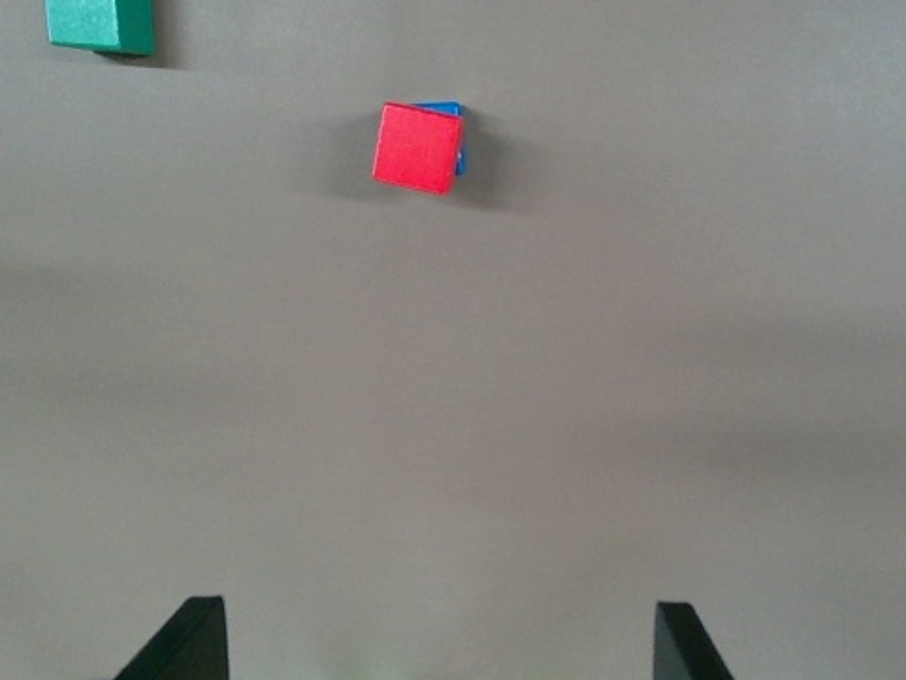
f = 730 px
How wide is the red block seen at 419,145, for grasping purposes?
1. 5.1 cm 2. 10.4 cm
1
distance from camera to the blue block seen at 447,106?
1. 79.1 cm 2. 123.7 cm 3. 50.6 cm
3
